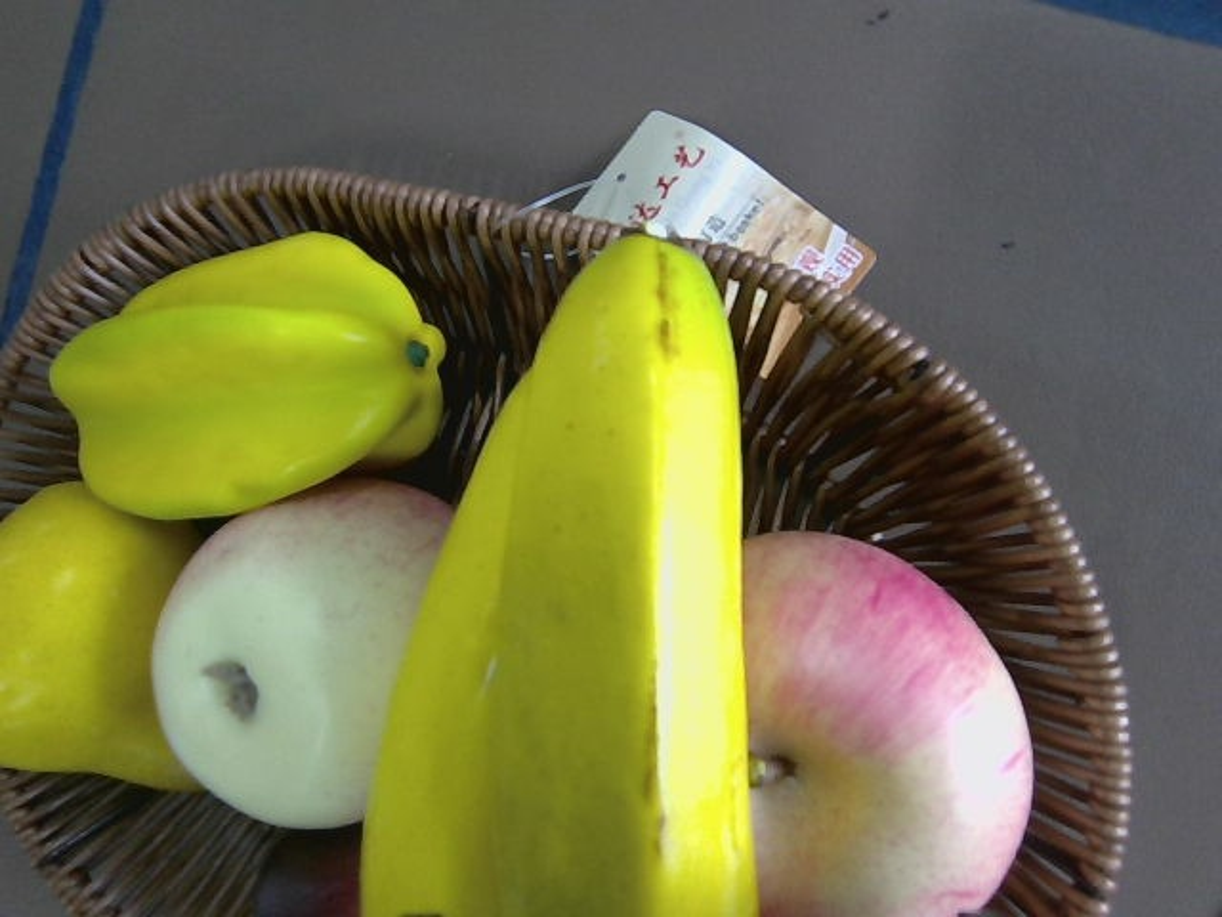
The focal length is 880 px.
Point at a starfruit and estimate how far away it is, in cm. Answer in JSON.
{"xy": [251, 373], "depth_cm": 19.5}
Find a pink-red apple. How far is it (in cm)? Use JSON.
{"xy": [898, 726], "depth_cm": 15.0}
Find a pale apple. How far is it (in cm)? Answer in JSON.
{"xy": [289, 669], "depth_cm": 18.6}
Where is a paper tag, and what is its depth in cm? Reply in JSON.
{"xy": [726, 201], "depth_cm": 22.5}
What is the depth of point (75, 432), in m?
0.26
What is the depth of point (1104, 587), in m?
0.21
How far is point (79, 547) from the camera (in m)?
0.22
